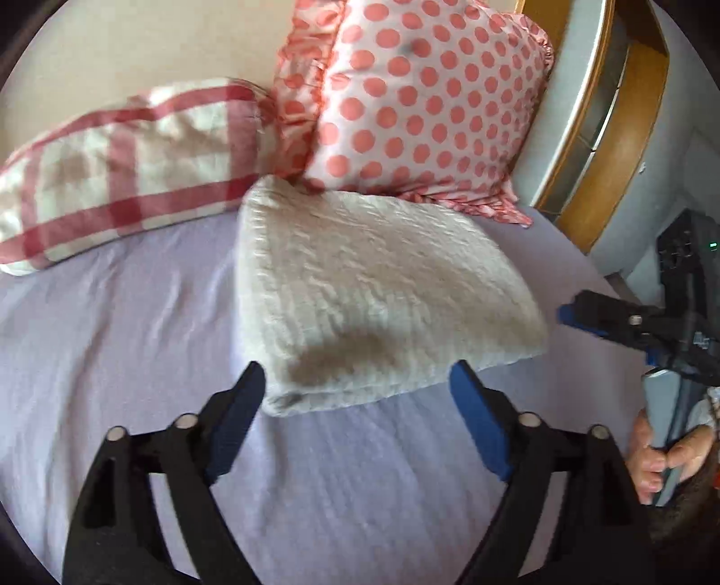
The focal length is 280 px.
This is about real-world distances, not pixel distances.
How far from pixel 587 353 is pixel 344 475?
0.352m

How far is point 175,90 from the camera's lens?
0.193 metres

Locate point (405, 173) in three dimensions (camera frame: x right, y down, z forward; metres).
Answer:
(0.065, -0.164, 0.346)

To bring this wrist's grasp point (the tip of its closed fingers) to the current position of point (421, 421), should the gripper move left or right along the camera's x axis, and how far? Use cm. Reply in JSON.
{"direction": "right", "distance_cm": 4.4}

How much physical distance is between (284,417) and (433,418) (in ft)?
0.334

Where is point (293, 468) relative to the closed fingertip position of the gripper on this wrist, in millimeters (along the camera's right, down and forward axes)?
(-37, 67, 5)

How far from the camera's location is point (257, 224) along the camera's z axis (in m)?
0.221

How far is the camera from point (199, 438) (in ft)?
0.207

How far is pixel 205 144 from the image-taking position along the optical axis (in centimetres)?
21.3

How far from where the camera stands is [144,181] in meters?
0.193

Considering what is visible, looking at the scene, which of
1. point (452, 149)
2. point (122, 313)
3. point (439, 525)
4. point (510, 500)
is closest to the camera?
point (510, 500)

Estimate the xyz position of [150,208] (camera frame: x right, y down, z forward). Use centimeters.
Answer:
(-21.2, -8.8, 21.5)

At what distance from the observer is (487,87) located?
0.942ft

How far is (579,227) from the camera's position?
1.164 meters

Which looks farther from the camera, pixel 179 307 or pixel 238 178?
pixel 238 178

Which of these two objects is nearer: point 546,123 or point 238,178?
point 238,178

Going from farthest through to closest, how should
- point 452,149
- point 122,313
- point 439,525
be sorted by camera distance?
point 452,149
point 122,313
point 439,525

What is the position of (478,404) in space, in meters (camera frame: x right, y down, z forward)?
(0.042, 0.038, 0.084)

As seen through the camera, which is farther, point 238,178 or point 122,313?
point 238,178

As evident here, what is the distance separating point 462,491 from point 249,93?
16.56 inches

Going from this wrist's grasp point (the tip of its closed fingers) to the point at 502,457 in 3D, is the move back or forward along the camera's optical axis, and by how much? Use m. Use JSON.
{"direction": "back", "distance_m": 0.069}

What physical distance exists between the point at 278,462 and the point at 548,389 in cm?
25.8

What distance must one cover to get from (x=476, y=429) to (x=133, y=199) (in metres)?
0.323

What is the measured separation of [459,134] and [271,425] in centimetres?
41.3

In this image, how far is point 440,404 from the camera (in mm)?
185

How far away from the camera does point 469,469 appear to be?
15.1 cm

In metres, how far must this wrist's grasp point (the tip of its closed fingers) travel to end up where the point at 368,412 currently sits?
0.060
